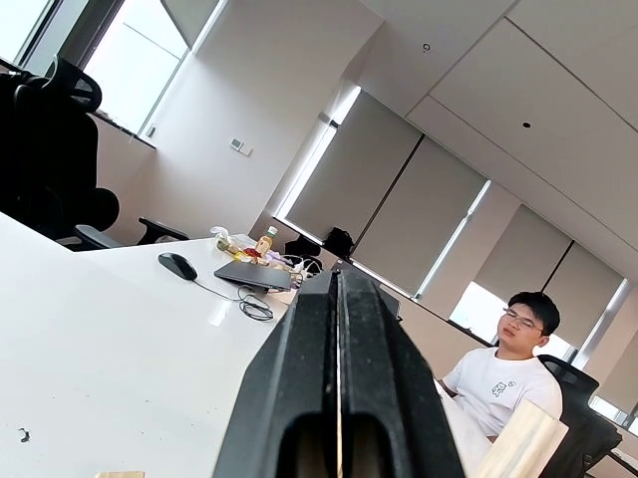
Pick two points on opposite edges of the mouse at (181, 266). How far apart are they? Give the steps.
True span ≈ 10.0 cm
Endpoints: (162, 254), (197, 277)
Apparent span = √((197 − 162)² + (277 − 254)²) = 42 px
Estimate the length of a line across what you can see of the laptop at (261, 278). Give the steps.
True span ≈ 23.5 cm
Endpoints: (218, 269), (290, 285)
Apparent span = √((290 − 218)² + (285 − 269)²) = 74 px
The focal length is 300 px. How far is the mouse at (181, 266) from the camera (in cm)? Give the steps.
Depth = focal length × true span ÷ apparent span = 300 × 10.0 ÷ 42 = 71.4 cm
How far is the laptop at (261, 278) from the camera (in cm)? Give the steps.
Depth = focal length × true span ÷ apparent span = 300 × 23.5 ÷ 74 = 95.3 cm
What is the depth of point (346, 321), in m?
0.07
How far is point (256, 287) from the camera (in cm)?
104.0
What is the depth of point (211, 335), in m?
0.56
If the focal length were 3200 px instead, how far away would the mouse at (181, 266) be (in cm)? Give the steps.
Depth = focal length × true span ÷ apparent span = 3200 × 10.0 ÷ 42 = 761.9 cm
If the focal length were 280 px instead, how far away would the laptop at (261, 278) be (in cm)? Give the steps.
Depth = focal length × true span ÷ apparent span = 280 × 23.5 ÷ 74 = 88.9 cm
